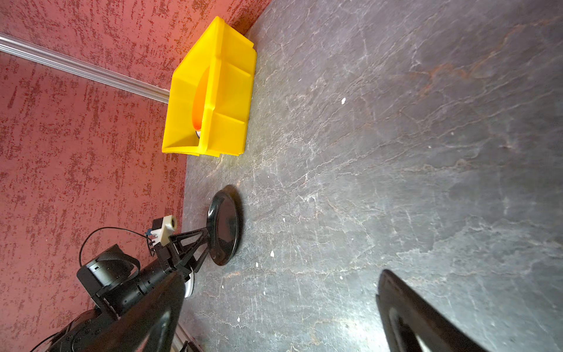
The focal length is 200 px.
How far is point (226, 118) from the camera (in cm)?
38.8
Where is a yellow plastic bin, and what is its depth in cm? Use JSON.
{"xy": [232, 100], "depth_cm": 39.4}
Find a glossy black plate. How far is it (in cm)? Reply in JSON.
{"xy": [225, 225], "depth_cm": 44.5}
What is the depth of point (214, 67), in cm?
35.6
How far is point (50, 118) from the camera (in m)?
0.570
